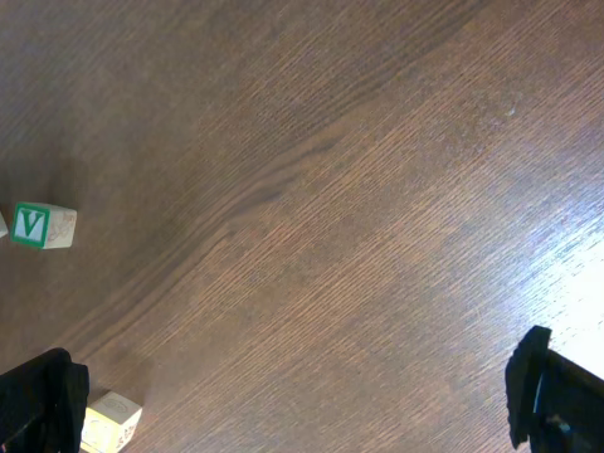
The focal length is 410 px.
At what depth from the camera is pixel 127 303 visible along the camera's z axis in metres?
0.31

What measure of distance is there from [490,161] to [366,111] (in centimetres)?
8.8

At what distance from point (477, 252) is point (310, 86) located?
0.530ft

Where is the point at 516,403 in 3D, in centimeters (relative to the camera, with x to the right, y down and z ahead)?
(4.7, 3.9, 9.3)

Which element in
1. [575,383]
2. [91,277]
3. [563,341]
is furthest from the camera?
[91,277]

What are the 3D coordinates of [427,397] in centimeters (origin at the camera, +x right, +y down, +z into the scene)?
(8.5, 11.6, 28.2)

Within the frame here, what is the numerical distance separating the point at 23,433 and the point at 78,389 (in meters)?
0.02

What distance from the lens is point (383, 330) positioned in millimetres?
286

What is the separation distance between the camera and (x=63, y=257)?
31.5 centimetres

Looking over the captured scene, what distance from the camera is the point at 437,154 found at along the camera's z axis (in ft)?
0.92

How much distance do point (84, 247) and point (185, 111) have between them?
134 mm

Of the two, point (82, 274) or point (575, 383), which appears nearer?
point (575, 383)

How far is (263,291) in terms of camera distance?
0.30 metres

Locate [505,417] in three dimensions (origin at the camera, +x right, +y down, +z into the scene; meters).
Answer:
(0.133, 0.126, 0.276)

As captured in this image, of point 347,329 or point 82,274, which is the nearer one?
point 347,329

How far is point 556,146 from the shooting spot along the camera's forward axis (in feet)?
0.89

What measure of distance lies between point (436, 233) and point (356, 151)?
0.08m

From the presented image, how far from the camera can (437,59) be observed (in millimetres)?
280

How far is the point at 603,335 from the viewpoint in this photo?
0.27 m

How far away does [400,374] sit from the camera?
285mm

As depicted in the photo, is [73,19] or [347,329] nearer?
[347,329]

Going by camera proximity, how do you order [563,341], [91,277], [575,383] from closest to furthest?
[575,383] → [563,341] → [91,277]

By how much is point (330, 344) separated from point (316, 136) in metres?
0.15
